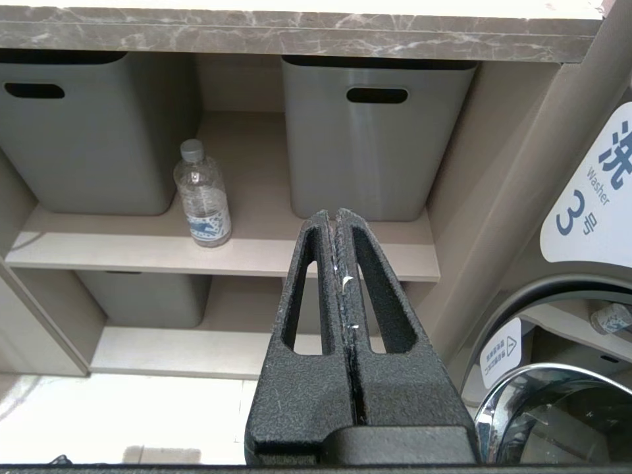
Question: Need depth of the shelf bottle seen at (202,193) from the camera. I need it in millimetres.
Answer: 642

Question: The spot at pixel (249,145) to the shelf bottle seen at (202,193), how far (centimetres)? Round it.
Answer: 31

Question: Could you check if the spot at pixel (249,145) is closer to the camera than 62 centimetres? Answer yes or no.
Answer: No

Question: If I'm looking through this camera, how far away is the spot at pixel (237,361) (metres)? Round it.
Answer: 1.04

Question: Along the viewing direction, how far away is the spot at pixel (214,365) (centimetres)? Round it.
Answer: 103

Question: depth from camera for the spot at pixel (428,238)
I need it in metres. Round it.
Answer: 0.76

